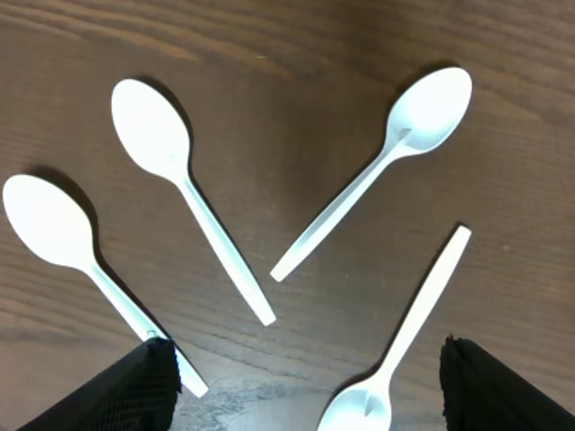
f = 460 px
- In this picture, how far from the camera is the point at 544,287? Roughly is fine.
- 27 cm
- In this picture, how far from the camera is the point at 86,273? Roughly is fine.
- 28 cm
- In this picture, how far from the camera is the point at 68,153? Roughly is fine.
- 29 cm
- In this picture, how far from the camera is the point at 329,372? Roughly is fine.
- 27 cm
- In this picture, how far from the camera is the point at 3,426? Roughly is fine.
- 28 cm
- In this picture, how far from the camera is the point at 284,194? Roughly is fine.
- 28 cm
- Work out how far the point at 89,315 is from the camera's viewpoint. Roughly is fine.
- 28 cm
- What's the spatial distance between the point at 3,426 and the point at 284,194? Roughly is fine.
- 21 cm
